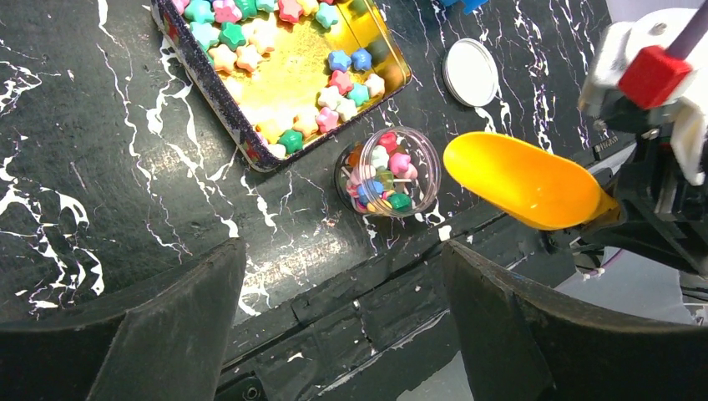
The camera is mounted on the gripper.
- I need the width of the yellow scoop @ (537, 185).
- That'd be about 6.2 centimetres.
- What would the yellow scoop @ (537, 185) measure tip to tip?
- I'd guess 12.3 centimetres.
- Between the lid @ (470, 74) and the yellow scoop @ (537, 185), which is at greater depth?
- My answer is the lid.
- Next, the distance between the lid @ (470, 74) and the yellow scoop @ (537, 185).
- Around 20.9 centimetres.
